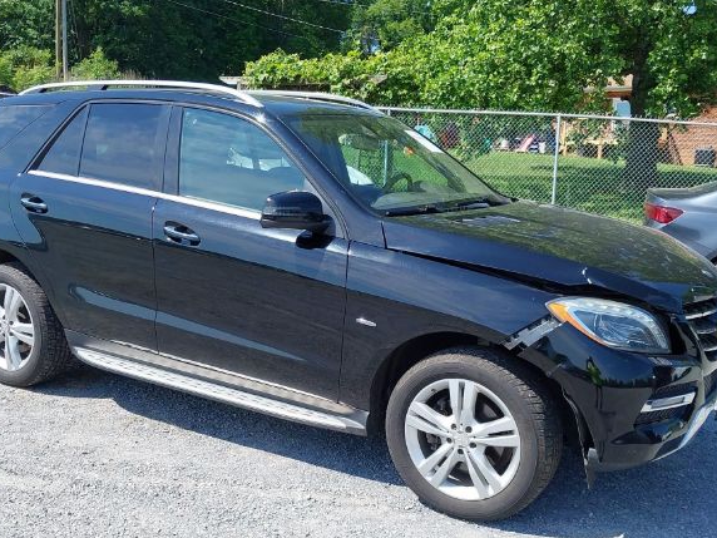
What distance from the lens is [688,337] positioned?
4.07 meters

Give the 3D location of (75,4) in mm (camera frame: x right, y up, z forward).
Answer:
(-16912, 15792, 55573)

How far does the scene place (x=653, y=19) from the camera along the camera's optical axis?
16.6m

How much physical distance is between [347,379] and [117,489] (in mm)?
1232

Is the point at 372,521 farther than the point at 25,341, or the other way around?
the point at 25,341

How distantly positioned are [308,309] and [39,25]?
194 feet

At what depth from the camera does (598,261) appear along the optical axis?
414 centimetres

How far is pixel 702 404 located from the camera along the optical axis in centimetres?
416

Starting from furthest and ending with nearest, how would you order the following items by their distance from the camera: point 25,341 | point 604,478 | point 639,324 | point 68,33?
point 68,33, point 25,341, point 604,478, point 639,324

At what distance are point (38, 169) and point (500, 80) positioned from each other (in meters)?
12.3

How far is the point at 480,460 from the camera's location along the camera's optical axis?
4019 millimetres

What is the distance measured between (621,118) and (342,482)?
1024 cm

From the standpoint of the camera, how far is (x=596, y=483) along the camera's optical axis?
4604 millimetres

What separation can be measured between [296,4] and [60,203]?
6420 centimetres

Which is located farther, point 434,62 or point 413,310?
point 434,62

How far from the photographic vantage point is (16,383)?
18.6 feet

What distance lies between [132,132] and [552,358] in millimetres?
2767

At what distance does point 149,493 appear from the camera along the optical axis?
4324 mm

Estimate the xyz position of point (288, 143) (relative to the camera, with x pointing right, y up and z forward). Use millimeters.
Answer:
(-352, 633, 4673)

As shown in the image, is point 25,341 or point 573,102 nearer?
point 25,341

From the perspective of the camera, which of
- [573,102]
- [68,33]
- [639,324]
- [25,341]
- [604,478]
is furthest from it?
[68,33]

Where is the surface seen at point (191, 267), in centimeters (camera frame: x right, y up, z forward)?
(-87, 1, 478)

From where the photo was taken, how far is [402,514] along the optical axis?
4203 mm
